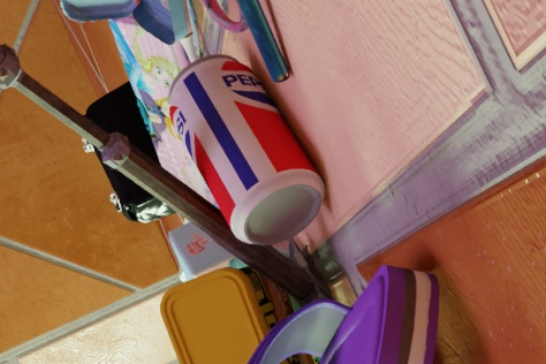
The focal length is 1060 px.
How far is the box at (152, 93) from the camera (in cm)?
102.6
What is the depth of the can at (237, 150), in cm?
74.3
